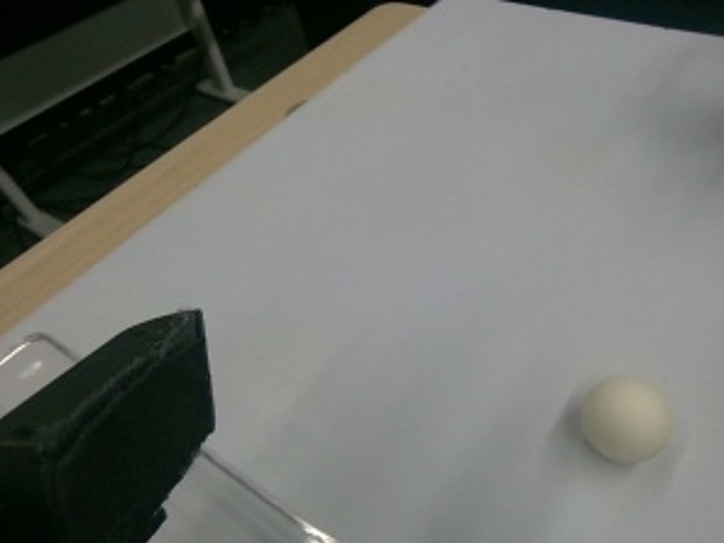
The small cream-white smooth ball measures 1.6 inches across.
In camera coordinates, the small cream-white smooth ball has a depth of 9.4 inches.
